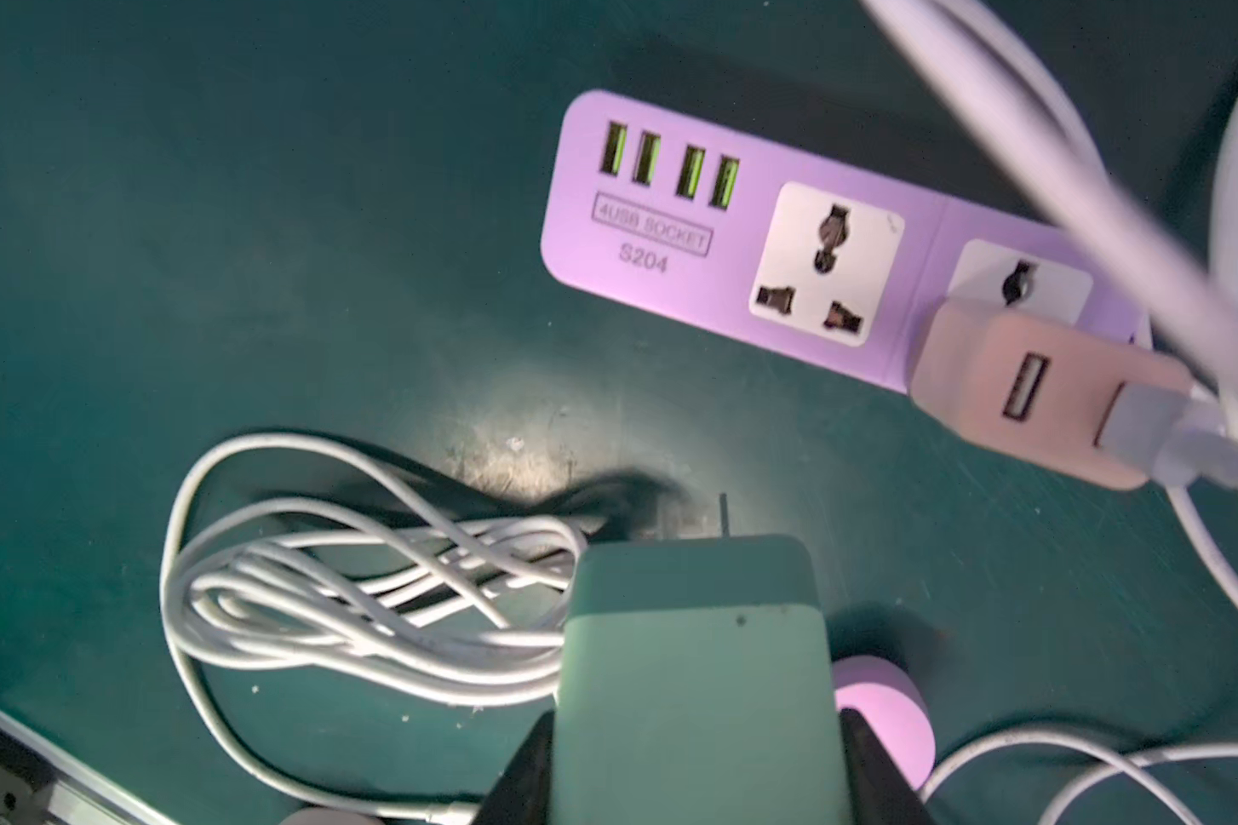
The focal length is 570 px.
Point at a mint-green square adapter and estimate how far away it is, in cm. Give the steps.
Pixel: (702, 816)
Endpoints: (554, 733), (836, 720)
Span in the image = √((836 - 554)² + (733 - 720)²) = 282 px
True span ≈ 3.9 cm
Distance = focal length × true span / span in the image = 570 × 3.9 / 282 = 7.9 cm
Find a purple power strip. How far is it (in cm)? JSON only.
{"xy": [702, 263], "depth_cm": 16.2}
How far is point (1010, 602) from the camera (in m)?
0.20
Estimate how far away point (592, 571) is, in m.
0.09
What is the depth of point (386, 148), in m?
0.20
